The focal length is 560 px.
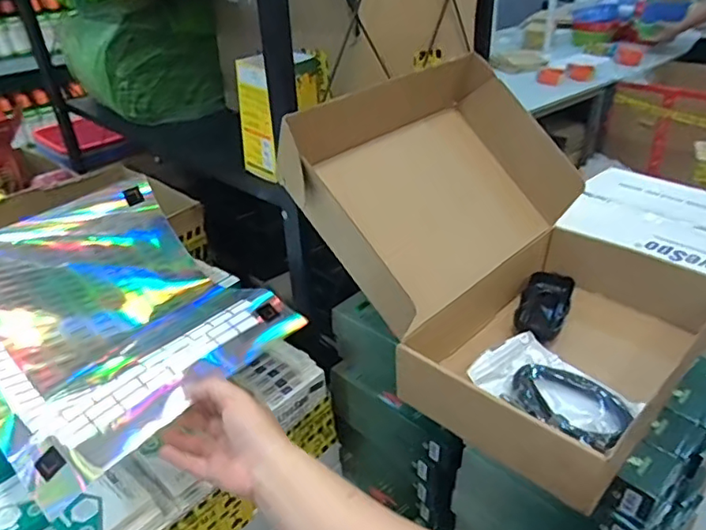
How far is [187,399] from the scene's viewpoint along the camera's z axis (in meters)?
0.524

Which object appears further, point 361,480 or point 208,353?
point 361,480

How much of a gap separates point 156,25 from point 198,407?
0.625 m

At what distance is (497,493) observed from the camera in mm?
607

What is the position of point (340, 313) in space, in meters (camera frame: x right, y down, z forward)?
(-0.015, 0.062, 0.698)

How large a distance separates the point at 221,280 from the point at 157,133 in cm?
33.8

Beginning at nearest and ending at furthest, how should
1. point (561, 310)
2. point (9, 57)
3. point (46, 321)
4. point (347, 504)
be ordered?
point (347, 504), point (46, 321), point (561, 310), point (9, 57)

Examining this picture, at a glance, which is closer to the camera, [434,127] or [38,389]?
[38,389]

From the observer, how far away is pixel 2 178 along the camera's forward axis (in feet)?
3.702

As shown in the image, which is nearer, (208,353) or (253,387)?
(208,353)

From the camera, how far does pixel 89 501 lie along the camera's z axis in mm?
546

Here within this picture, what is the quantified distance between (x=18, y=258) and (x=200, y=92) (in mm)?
434

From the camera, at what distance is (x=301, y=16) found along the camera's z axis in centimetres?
65.9

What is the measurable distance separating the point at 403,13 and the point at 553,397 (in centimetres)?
43.9

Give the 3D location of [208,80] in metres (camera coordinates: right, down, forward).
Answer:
(-0.242, -0.307, 0.949)

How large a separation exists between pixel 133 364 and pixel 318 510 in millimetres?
239

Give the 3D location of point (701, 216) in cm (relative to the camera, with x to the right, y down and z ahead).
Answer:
(59.2, -8.2, 96.7)

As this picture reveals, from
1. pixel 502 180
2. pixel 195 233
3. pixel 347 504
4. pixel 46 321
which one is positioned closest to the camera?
pixel 347 504

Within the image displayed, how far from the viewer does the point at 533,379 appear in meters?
0.563

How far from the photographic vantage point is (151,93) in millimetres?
913

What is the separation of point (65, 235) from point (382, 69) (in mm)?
429

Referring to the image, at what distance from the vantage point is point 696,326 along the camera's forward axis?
2.089 feet

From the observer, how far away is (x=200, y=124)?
3.193 ft
